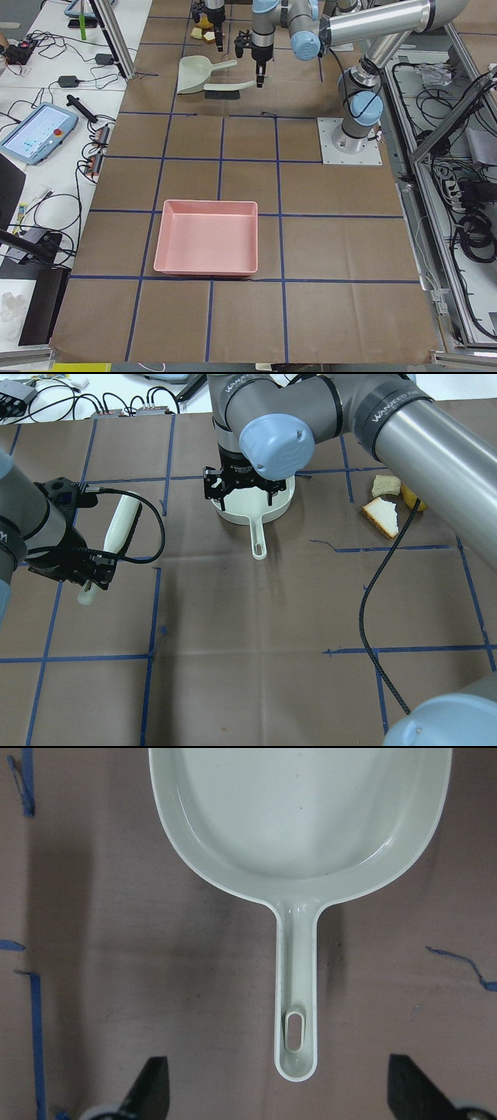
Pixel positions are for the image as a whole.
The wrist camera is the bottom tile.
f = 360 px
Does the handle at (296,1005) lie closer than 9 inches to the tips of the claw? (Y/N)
Y
